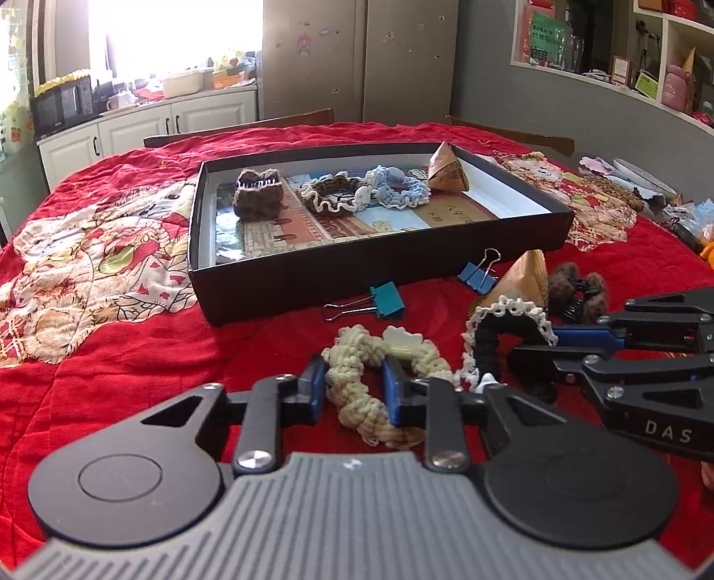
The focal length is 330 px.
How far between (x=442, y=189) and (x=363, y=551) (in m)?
0.349

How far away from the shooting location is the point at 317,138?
53.4 cm

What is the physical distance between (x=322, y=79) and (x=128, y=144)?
1093mm

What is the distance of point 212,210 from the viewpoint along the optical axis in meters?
0.289

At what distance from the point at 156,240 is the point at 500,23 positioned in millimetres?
1585

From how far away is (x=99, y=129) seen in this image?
124.3cm

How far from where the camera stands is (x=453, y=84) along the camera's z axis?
1.438 metres

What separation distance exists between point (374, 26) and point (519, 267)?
1450 millimetres

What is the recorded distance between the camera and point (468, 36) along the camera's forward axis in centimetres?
122.1

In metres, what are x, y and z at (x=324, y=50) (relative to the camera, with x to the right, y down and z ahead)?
(-0.121, -0.981, 1.144)

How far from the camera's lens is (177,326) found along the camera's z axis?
18.5 cm

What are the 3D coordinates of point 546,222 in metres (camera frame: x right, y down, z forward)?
(0.165, -0.052, 0.246)

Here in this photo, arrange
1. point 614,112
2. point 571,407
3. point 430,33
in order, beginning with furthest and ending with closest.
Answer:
point 430,33, point 614,112, point 571,407

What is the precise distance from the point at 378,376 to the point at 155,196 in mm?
345

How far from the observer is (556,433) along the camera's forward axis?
0.060m

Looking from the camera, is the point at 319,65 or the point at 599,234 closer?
the point at 599,234

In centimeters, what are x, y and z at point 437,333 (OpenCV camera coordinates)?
(5.0, 2.9, 19.0)

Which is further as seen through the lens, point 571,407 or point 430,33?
point 430,33

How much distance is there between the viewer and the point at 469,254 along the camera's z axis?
23.0cm

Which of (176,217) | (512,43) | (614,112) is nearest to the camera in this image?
(176,217)

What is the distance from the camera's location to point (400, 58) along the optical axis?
4.083ft

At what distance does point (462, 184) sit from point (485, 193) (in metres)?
0.042

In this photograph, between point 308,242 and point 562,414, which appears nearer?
point 562,414
